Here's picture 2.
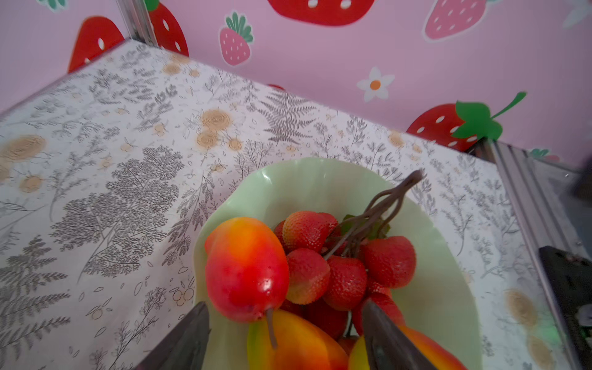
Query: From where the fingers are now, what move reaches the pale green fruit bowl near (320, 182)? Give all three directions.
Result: Move the gripper 3.5 centimeters right, 0.1 centimeters up and 13.2 centimeters forward.
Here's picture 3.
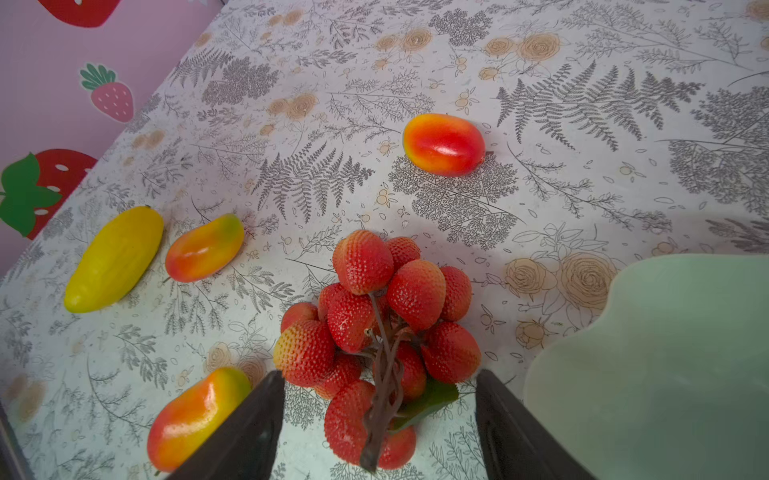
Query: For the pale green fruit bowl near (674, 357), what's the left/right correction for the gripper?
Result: My estimate is 16.7 centimeters right.
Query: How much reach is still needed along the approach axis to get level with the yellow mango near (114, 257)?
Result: 19.6 centimeters from the fingertips.
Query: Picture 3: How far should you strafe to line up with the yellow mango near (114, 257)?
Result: For the yellow mango near (114, 257): 29.0 centimeters left.
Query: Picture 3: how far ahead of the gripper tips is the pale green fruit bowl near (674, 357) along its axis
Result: Around 4.3 centimeters to go.
